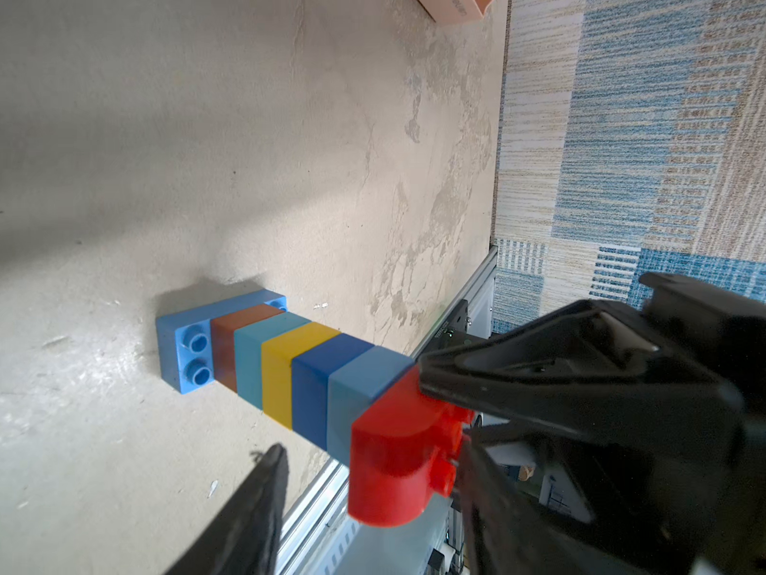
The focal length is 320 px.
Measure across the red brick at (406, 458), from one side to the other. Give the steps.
Physical size ~ 3.9 cm
Edge pixels: (362, 414), (443, 495)
Size in pixels = sqrt((443 - 362)**2 + (495 - 414)**2) = 115 px
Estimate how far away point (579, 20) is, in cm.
50.5
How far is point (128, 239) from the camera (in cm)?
13.6
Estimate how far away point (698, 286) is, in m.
0.117
